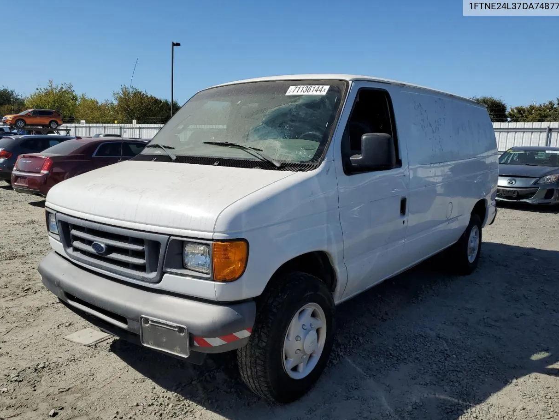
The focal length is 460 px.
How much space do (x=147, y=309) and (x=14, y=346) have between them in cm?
191

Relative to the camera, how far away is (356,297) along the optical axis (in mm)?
5116

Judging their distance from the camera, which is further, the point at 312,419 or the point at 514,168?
the point at 514,168

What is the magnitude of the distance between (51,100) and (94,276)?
66291 mm

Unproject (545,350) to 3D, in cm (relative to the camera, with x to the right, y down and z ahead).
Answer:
(228, 120, 399)

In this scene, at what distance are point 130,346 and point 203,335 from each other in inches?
63.9

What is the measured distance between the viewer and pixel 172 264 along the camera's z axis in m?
2.63

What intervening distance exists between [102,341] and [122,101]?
43.7m

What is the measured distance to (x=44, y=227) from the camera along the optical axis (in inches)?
325

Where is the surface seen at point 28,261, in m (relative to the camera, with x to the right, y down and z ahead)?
(-3.31, 0.69, 6.09)

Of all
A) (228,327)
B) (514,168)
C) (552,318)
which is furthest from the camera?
(514,168)

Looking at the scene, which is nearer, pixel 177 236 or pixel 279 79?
pixel 177 236

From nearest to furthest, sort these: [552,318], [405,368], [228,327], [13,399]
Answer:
[228,327] < [13,399] < [405,368] < [552,318]

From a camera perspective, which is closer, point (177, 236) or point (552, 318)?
point (177, 236)

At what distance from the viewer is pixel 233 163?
3280 millimetres

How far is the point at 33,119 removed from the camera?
36038 mm

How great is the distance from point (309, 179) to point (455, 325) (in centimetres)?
247

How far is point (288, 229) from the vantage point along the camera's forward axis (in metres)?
2.82

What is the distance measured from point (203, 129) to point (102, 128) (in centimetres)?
3358

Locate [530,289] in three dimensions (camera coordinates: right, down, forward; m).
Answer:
(3.00, 0.95, 5.57)

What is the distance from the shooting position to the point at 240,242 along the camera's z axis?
8.30 feet

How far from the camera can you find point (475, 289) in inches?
219

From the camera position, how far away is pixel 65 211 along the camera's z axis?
10.5 ft
